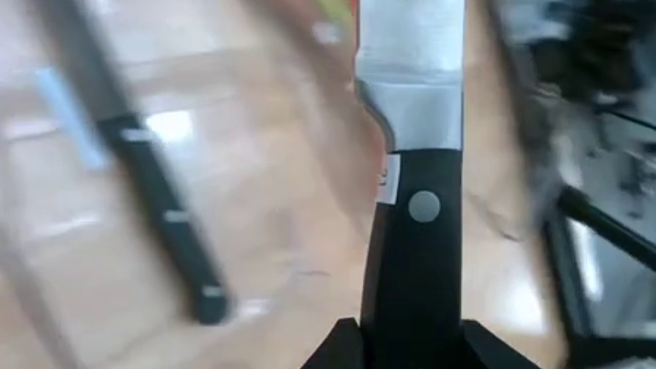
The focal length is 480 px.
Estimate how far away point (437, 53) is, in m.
0.083
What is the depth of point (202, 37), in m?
0.255
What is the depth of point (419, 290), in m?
0.091
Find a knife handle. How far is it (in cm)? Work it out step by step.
Pixel: (169, 215)
Endpoints: (118, 117), (222, 320)
Size in the image = sqrt((222 - 118)^2 + (320 - 117)^2) = 228 px
Physical size ≈ 10.9 cm
Depth = focal length * physical size / size in the image = 480 * 10.9 / 228 = 22.9 cm
